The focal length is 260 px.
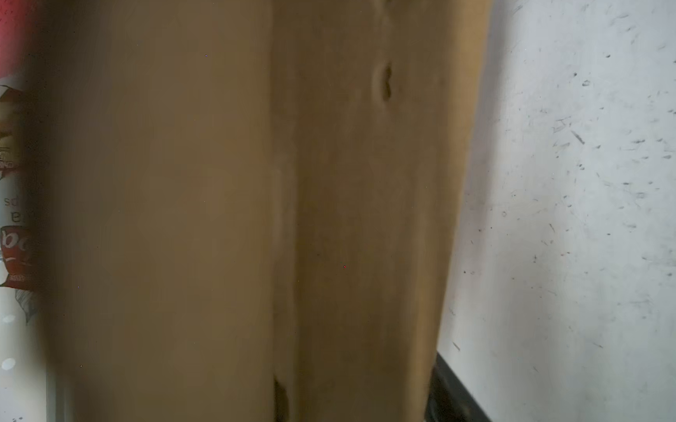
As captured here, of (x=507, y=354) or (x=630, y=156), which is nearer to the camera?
(x=630, y=156)

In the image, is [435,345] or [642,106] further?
[642,106]

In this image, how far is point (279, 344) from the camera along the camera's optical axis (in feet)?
0.28

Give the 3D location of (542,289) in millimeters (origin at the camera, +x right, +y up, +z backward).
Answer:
(147, -53, -184)

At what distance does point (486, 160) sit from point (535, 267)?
8.7cm

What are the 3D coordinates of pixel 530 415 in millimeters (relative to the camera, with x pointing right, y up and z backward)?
(142, -141, -192)

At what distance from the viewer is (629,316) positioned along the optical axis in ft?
0.48

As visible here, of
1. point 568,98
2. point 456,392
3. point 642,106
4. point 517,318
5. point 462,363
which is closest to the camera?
point 456,392

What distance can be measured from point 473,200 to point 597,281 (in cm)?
9.7

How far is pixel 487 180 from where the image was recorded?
220mm

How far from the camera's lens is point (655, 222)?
0.445 feet

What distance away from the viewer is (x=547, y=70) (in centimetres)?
17.9

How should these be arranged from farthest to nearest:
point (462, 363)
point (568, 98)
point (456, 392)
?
point (462, 363), point (568, 98), point (456, 392)

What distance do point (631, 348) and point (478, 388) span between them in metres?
0.12

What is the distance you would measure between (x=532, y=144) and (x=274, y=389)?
8.60 inches

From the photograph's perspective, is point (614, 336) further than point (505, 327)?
No

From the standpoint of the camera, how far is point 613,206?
150 millimetres

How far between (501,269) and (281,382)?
195 millimetres

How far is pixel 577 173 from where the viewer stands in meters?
0.17

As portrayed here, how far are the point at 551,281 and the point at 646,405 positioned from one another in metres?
0.07

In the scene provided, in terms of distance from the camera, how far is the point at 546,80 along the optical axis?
0.18 metres

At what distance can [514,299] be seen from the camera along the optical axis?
0.20 m

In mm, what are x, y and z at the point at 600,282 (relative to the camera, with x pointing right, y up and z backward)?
(161, -41, -156)
